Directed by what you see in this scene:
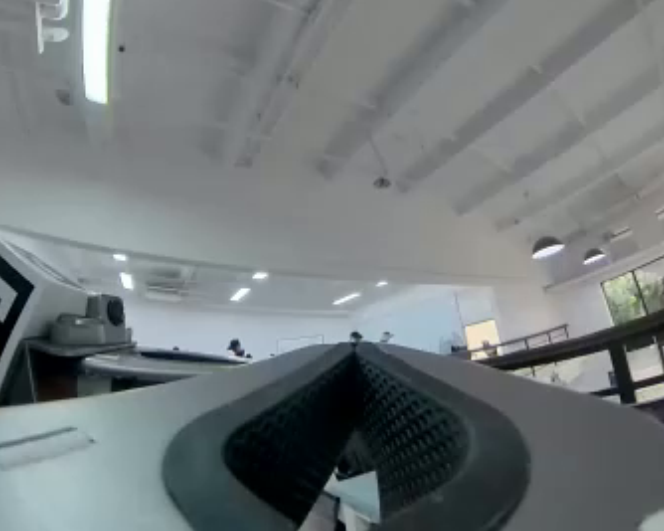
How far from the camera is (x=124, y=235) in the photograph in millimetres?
2949

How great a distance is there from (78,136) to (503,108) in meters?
5.243

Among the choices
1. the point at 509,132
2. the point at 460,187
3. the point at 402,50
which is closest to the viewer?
the point at 402,50

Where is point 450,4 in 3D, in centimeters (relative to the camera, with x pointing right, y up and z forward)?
(105.8, 227.8, 190.6)

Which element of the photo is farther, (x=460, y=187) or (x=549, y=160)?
(x=460, y=187)

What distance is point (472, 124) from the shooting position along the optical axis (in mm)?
3446

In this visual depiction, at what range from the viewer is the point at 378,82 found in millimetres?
2775

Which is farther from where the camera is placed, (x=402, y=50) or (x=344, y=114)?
(x=344, y=114)

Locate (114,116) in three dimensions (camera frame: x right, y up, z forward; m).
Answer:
(-2.508, 1.530, 2.723)

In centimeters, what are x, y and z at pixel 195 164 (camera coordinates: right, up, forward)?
(-167.1, 115.9, 334.3)

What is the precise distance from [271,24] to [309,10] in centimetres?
40.4

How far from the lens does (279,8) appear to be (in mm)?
1820

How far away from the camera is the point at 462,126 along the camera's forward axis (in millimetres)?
3512

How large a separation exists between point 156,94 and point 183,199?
3.960 feet

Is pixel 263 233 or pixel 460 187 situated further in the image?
pixel 460 187

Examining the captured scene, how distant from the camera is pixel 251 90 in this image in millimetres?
2488

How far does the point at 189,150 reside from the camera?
130.84 inches

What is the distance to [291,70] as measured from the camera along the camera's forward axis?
2.235 meters

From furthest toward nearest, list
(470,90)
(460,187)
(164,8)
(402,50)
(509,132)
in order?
(460,187) → (509,132) → (470,90) → (402,50) → (164,8)

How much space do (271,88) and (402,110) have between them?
1.626 meters

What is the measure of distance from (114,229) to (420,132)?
12.662ft

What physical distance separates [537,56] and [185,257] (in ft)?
15.136

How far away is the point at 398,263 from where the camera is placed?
455.3 cm
